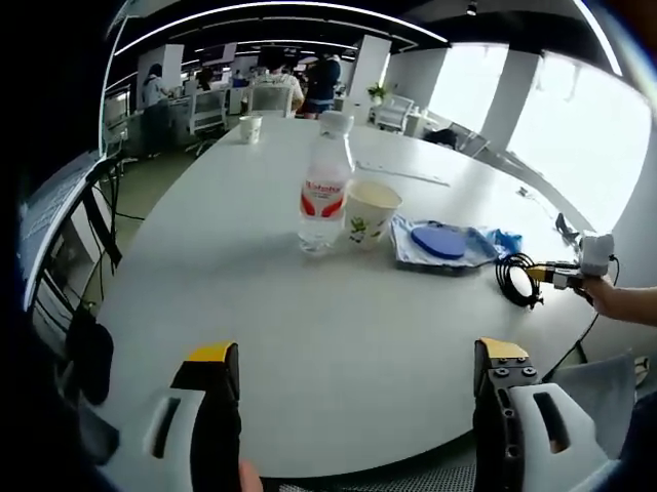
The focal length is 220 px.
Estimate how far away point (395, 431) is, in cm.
14.6
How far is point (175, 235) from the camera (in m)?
0.252
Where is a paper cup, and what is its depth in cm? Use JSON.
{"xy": [371, 226], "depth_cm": 26.9}
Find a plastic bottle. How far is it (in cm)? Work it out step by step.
Position in the image: (330, 173)
Edges: (305, 178), (346, 187)
Apparent size = √((346 - 305)² + (187 - 178)²) = 42 px
Real size ≈ 4.3 cm
Distance = focal length × real size / apparent size = 220 × 4.3 / 42 = 22.5 cm
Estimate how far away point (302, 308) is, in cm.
22.5
